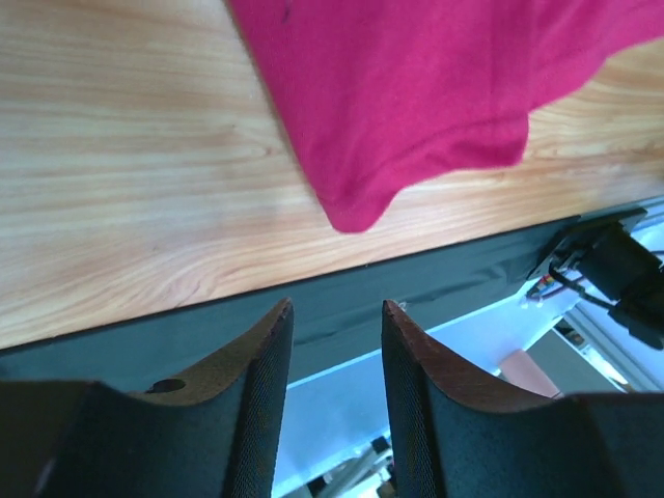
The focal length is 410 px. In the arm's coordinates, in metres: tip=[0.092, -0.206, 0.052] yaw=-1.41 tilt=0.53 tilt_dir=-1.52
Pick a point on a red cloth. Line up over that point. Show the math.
Red cloth: pixel (397, 93)
Going straight down, the gripper lands at: (280, 222)
Offset right in the image ≈ 0.051 m
Offset up in the image ≈ 0.050 m
Image right, in the arm's axes = (cos(yaw), sin(yaw)) = (cos(-1.41), sin(-1.41)) = (0.160, -0.987)
Image up, in the arm's axes = (-sin(yaw), cos(yaw)) = (0.987, 0.160)
Move = offset right × image right + offset up × image up = 0.051 × (0.160, -0.987) + 0.050 × (0.987, 0.160) = (0.058, -0.042) m
Target = tip + move = (0.092, -0.206) + (0.058, -0.042) = (0.150, -0.248) m
Distance to move = √(0.058² + (-0.042)²) = 0.072 m
Lined up before moving (within 0.02 m)? 0.072 ≥ 0.02, so no
